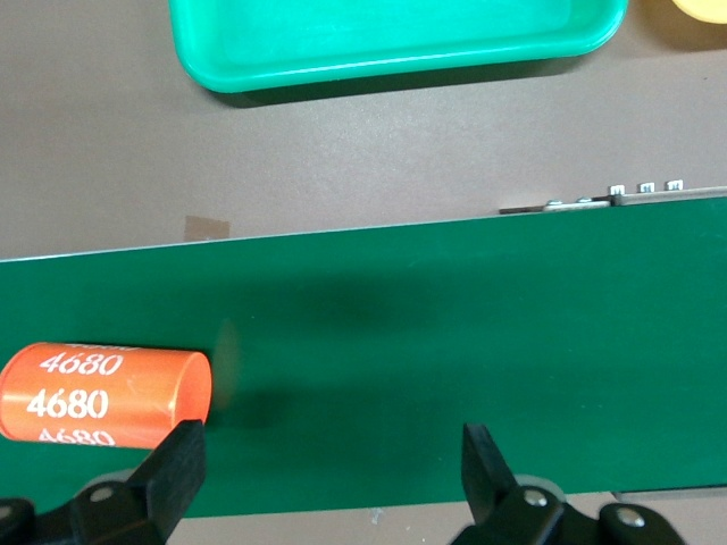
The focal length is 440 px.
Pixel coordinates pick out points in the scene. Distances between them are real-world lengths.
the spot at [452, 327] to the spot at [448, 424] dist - 2 inches.
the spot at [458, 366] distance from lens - 9 inches.
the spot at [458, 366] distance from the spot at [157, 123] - 9 inches.
